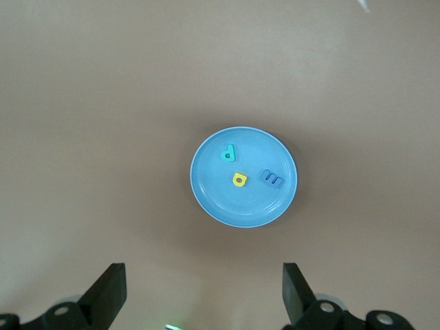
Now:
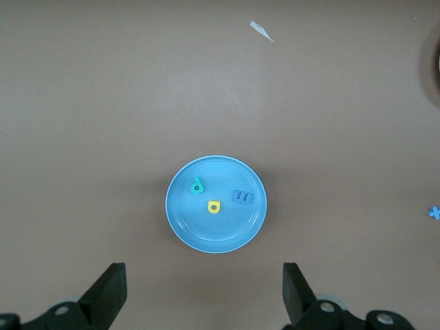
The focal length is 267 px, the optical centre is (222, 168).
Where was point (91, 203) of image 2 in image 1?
[123, 139]
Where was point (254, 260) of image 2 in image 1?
[263, 243]
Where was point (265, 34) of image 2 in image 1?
[362, 1]
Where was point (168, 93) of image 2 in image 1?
[226, 46]
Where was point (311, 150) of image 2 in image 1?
[364, 153]
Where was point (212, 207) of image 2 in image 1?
[238, 179]
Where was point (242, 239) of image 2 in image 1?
[257, 220]
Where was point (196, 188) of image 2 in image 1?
[227, 155]
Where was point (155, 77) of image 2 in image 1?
[217, 23]
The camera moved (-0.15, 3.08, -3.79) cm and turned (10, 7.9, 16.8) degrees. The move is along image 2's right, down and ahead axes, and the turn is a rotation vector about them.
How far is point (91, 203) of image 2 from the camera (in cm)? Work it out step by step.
In image 1: (123, 139)
Lens distortion: small
With the camera's turn undone = (123, 139) rotated by (-10, -7.9, -16.8) degrees = (81, 222)
Parallax in y = 222 - 203 = 19 px
Pixels from centre = 222 - 168 = 54 px
Depth = (focal length * move down - pixels from centre * move ahead) / parallax = (267 * 3.08 - 54 * (-3.79)) / 19 = (822.36 - (-204.66)) / 19 = 1027.02 / 19 = 54.1 cm
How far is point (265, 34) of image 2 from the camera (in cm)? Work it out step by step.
In image 1: (362, 1)
Lens distortion: small
With the camera's turn undone = (362, 1) rotated by (-10, -7.9, -16.8) degrees = (268, 42)
Parallax in y = 42 - 34 = 8 px, too small to triangulate
Depth by eye ~ 50.1 cm
